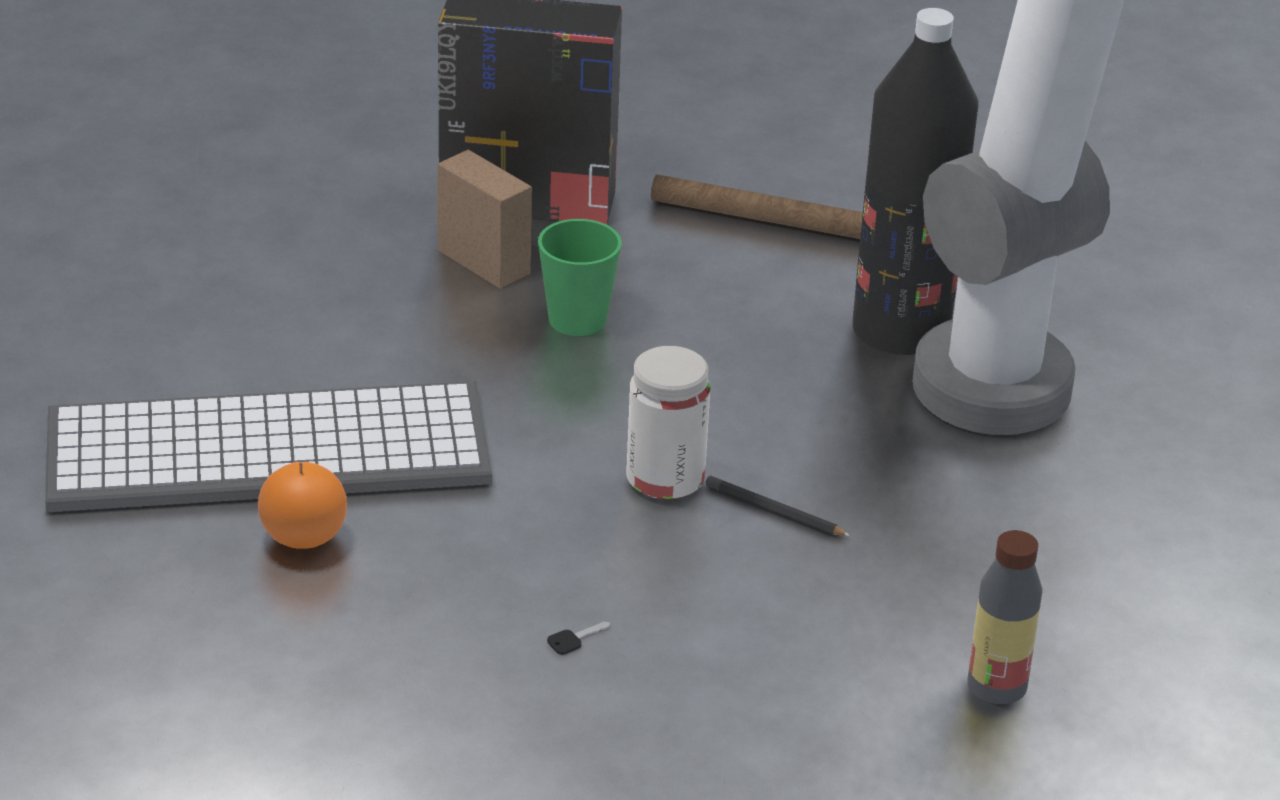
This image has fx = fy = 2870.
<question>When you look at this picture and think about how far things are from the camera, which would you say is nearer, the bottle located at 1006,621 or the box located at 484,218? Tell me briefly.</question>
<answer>The bottle, by the look of it.</answer>
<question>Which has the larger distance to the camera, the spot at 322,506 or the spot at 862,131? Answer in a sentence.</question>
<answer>The spot at 862,131 sits farther back.</answer>
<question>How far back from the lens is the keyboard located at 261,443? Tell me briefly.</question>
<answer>2.35 metres.</answer>
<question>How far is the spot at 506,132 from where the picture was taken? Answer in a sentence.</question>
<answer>I'd estimate 2.62 metres.</answer>
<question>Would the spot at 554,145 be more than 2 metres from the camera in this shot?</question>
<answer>yes</answer>
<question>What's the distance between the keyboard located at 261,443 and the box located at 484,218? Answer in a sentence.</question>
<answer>They're about 0.33 metres apart.</answer>
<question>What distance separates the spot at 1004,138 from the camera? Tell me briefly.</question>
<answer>2.28 metres from the camera.</answer>
